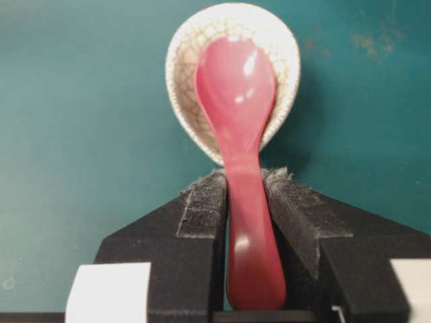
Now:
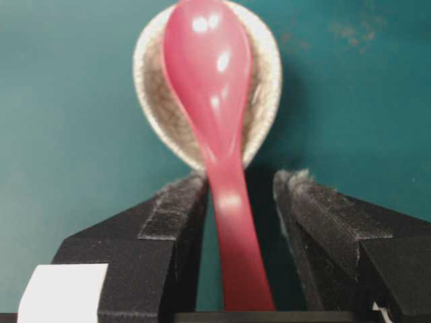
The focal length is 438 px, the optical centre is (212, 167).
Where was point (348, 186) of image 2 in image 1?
[353, 185]
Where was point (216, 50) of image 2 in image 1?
[241, 52]
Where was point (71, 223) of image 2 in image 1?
[100, 199]
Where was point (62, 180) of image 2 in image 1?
[94, 160]
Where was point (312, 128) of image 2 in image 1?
[325, 130]
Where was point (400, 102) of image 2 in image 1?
[410, 112]
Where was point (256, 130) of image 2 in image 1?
[272, 128]
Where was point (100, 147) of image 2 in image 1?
[130, 133]
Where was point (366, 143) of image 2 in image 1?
[374, 148]
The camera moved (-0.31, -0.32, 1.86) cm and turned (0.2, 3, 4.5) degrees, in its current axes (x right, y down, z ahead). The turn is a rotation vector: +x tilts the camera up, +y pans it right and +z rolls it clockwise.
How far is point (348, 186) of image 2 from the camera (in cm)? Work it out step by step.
Same point in image 1: (353, 185)
Lens distortion: small
Without the rotation = (353, 185) rotated by (-0.2, -3, -4.5) degrees = (329, 176)
Parallax in x = 329 - 348 = -19 px
Pixels from centre = 329 - 212 = 117 px
Depth = (focal length * move right - pixels from centre * move ahead) / parallax = (438 * (-0.31) - 117 * 1.86) / (-19) = (-135.78 - 217.62) / (-19) = -353.4 / (-19) = 18.6 cm
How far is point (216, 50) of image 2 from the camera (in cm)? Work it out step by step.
Same point in image 1: (241, 52)
Lens distortion: small
Without the rotation = (241, 52) rotated by (-0.2, -3, -4.5) degrees = (209, 53)
Parallax in x = 209 - 216 = -7 px, too small to triangulate
Estimated depth ~ 19.6 cm
